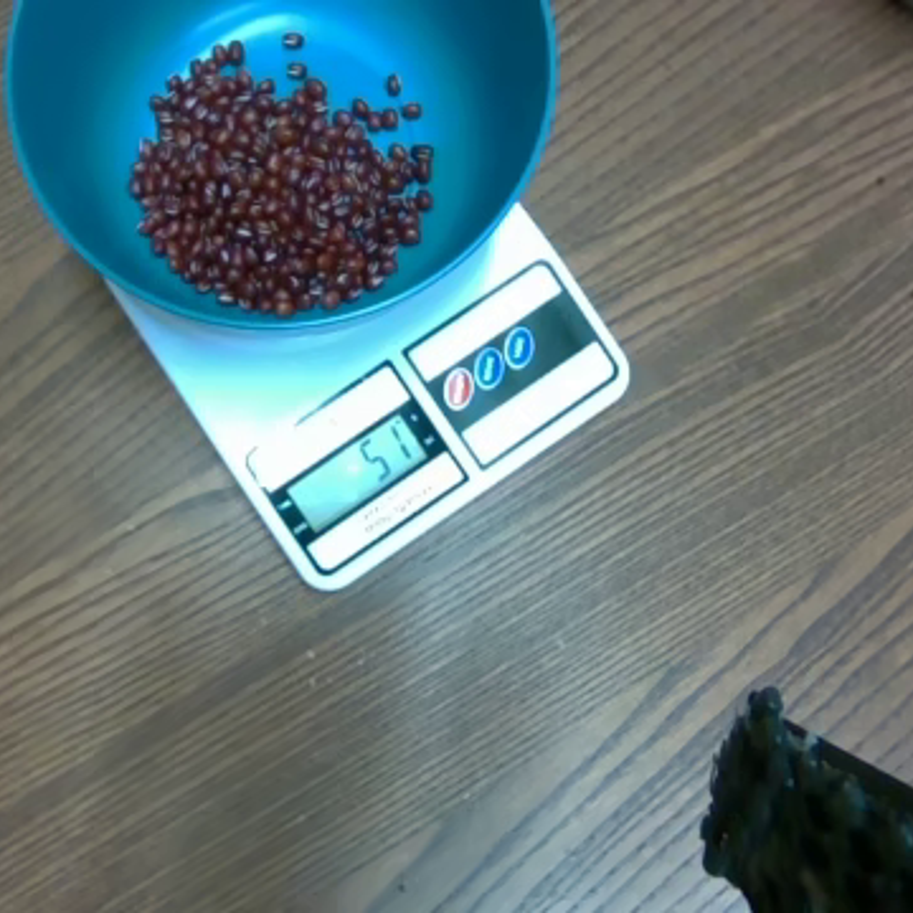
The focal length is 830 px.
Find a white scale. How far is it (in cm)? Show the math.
Pixel: (374, 417)
Endpoints: (216, 445), (538, 234)
Apparent span = √((538 - 216)² + (445 - 234)²) = 385 px
Physical span ≈ 15.0 cm
Distance = focal length × physical span / apparent span = 830 × 15.0 / 385 = 32.3 cm
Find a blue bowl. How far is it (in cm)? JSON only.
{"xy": [470, 49], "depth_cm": 29.2}
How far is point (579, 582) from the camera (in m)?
0.325
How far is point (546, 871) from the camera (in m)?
0.312
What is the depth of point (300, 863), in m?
0.313
